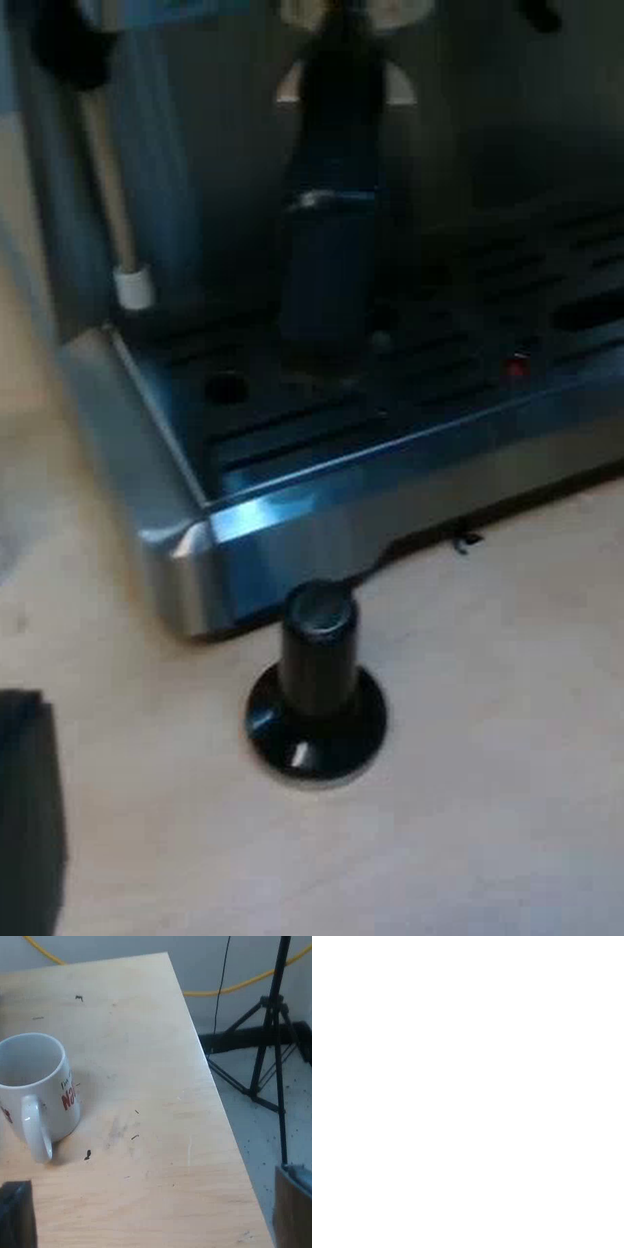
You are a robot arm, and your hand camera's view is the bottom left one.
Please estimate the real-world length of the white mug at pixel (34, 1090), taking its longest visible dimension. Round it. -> 12 cm
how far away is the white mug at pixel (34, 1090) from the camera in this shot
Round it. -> 40 cm
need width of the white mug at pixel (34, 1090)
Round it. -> 8 cm
